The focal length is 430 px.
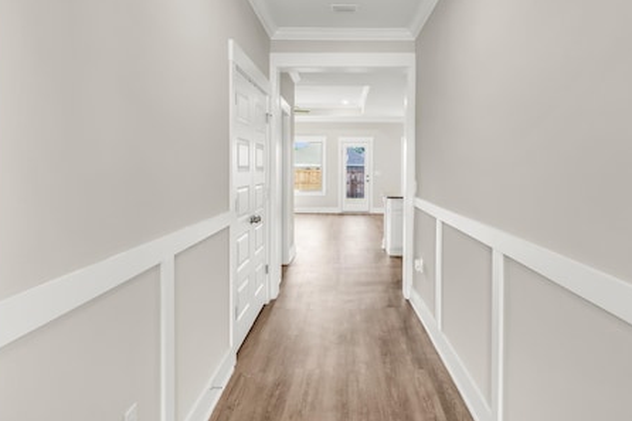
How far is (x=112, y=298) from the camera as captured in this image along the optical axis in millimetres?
1344

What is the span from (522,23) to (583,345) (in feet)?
3.77

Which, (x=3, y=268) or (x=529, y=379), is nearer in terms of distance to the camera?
(x=3, y=268)

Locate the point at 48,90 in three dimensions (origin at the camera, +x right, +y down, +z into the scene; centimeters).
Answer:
(-61, -28, 102)

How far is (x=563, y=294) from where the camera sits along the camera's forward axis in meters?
1.32

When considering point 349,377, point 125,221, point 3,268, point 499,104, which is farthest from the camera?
point 349,377

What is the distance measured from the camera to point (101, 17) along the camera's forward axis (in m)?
1.21

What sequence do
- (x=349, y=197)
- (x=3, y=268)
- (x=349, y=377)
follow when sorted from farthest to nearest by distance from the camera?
(x=349, y=197) → (x=349, y=377) → (x=3, y=268)

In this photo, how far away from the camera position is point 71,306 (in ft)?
3.69

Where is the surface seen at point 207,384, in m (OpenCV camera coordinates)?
(-0.53, 0.86, 2.27)

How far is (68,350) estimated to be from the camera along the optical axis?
1.15m

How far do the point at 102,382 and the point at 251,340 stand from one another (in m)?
1.94

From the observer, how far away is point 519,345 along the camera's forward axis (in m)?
1.66

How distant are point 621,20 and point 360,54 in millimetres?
3025

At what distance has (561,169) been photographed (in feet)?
4.23

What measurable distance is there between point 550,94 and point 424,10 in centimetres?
215

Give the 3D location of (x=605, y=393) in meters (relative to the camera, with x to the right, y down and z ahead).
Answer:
(0.76, 0.47, 1.11)

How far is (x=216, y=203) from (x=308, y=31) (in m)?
2.19

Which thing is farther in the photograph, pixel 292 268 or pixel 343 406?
pixel 292 268

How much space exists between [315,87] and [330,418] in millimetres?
5524

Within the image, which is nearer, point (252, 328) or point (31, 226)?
point (31, 226)

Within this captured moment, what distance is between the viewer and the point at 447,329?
276 centimetres

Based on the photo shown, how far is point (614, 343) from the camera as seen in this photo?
1.08 metres
